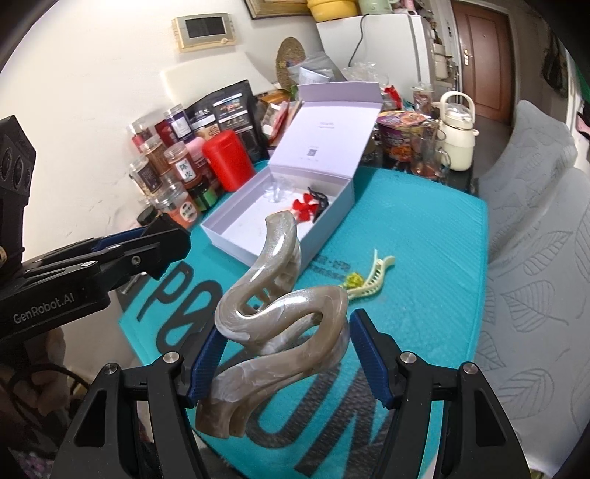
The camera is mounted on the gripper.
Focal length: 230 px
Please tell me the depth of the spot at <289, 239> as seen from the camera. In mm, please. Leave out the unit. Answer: 118
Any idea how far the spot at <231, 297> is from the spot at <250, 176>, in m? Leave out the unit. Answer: 0.542
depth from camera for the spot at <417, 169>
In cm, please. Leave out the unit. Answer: 43.6
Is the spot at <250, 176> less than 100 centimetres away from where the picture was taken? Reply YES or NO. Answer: YES
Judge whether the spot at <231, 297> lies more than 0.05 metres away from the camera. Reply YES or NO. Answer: YES
